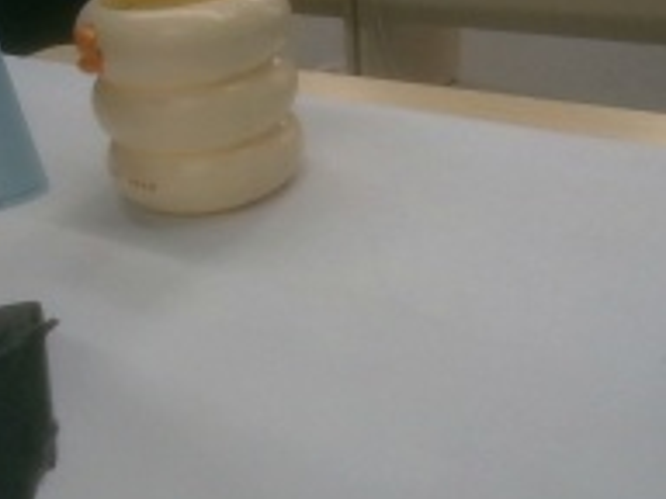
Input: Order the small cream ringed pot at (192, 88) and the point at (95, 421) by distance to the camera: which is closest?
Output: point at (95, 421)
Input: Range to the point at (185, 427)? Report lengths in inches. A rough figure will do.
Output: 10
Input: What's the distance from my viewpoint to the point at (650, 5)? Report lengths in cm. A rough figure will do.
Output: 158
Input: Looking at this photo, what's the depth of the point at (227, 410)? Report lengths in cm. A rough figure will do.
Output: 26
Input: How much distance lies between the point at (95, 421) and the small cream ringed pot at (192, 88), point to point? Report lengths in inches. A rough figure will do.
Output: 6
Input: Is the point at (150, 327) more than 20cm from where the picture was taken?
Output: Yep.
